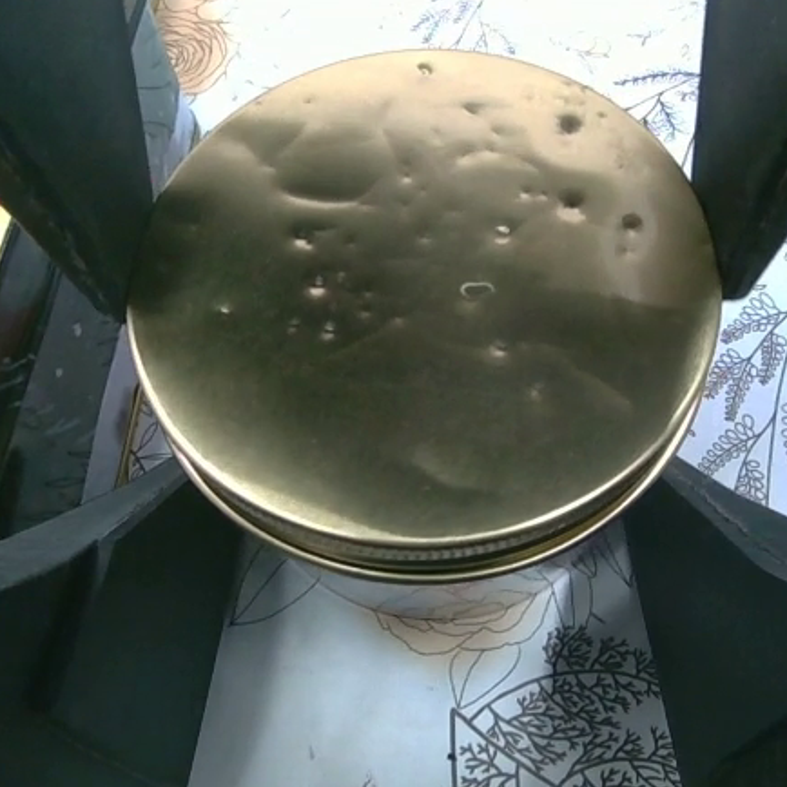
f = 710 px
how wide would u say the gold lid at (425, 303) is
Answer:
78 mm
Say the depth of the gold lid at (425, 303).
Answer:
92 mm
